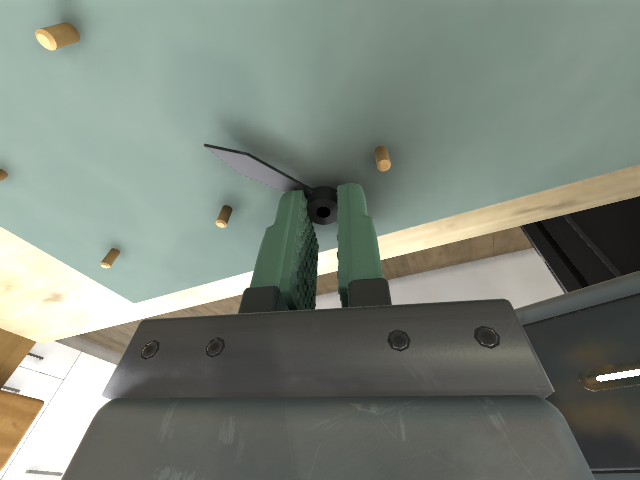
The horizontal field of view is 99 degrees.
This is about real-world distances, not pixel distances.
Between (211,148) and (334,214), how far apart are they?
0.056 meters

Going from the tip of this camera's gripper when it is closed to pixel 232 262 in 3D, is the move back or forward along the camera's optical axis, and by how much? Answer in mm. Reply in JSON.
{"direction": "forward", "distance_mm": 41}

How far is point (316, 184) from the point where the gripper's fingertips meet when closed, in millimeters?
17

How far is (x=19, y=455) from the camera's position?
1.659 meters

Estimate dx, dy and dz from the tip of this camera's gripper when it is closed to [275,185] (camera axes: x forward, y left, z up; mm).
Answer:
(-13, 23, 14)

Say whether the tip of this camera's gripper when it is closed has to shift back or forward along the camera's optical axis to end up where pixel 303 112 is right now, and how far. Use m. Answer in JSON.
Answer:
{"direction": "back", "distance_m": 0.026}

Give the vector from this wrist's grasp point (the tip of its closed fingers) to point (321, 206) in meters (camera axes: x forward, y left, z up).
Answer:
(-0.014, 0.003, 0.004)

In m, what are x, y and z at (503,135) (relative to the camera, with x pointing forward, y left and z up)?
(0.108, -0.072, 0.041)

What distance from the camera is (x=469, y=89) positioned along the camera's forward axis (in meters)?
0.097

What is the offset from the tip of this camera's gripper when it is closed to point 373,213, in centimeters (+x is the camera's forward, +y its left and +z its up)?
(0.8, -2.4, 0.4)

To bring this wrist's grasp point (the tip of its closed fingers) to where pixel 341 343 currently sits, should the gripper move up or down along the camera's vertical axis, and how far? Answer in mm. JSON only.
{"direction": "down", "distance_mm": 33}

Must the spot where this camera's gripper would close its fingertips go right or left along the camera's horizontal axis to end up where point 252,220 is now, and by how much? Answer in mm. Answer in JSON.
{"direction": "left", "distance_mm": 39}

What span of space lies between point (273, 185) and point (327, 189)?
23mm

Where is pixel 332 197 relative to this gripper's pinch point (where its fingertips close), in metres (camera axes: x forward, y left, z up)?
(-0.015, -0.002, 0.008)

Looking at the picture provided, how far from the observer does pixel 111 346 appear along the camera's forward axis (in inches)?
88.51

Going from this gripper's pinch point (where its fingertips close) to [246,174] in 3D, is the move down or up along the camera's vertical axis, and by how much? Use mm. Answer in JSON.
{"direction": "up", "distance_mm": 17}

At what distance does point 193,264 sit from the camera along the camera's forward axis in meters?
0.175

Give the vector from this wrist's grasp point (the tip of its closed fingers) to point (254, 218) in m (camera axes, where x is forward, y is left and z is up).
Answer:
(0.014, 0.038, 0.001)

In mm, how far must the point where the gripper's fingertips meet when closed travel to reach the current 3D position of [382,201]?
29
